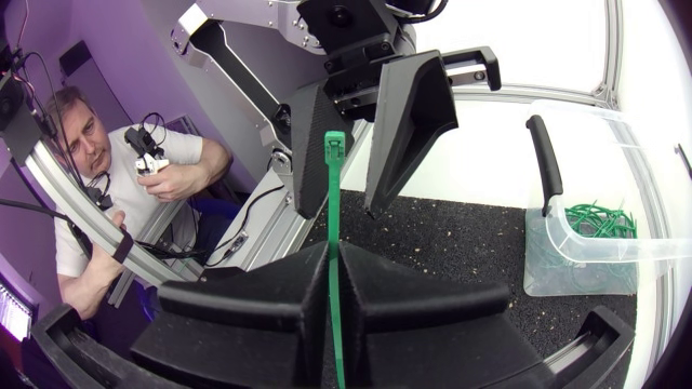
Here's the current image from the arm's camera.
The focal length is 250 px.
| which nearer the spot at pixel (437, 84) vs the spot at pixel (464, 155) | The spot at pixel (437, 84). |
| depth reading for the spot at pixel (148, 88) | 46.2 in. |
| the spot at pixel (477, 23) z distance from camera | 16.7 in. |
